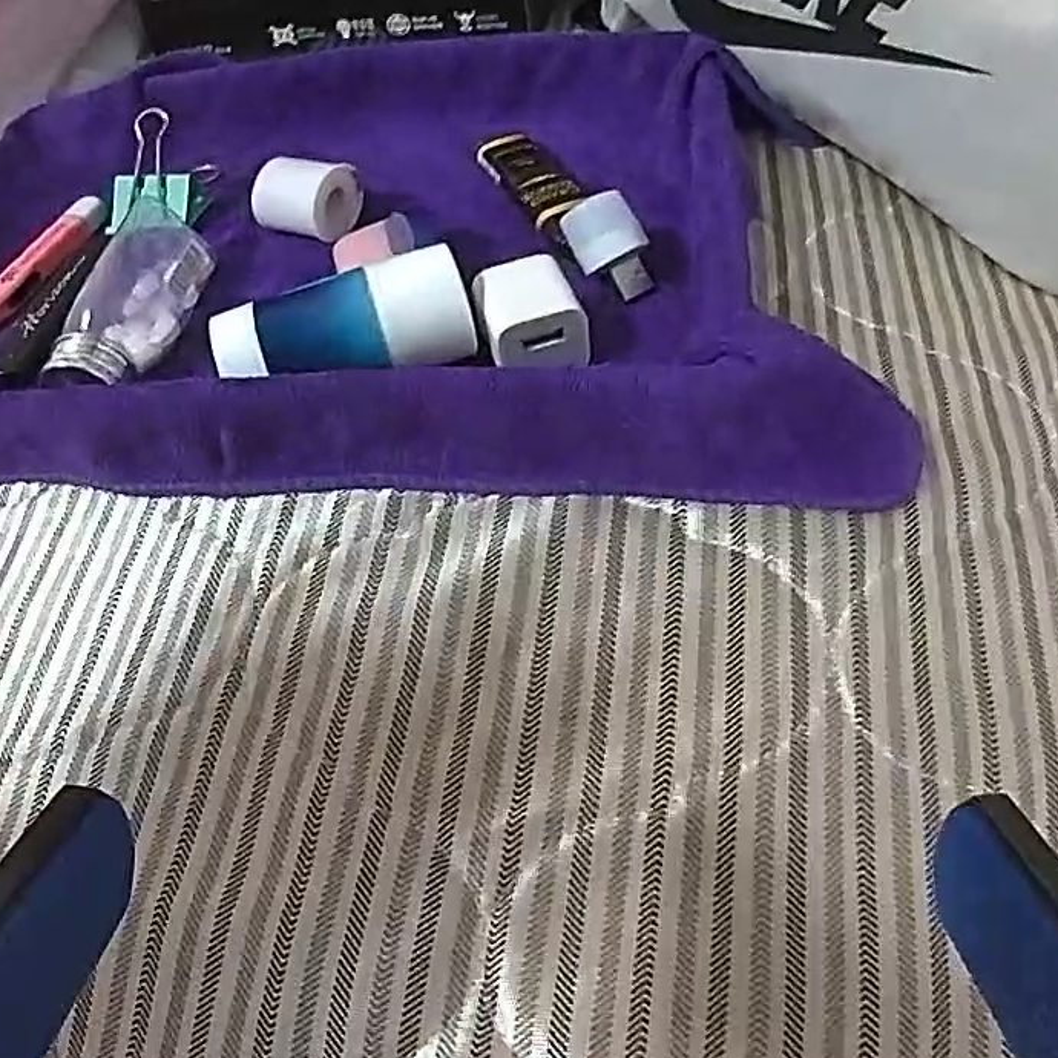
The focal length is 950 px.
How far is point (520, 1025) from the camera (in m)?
0.180
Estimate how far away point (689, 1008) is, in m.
0.179
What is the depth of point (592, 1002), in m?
0.181
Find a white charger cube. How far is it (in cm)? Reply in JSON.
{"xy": [528, 310], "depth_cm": 26.5}
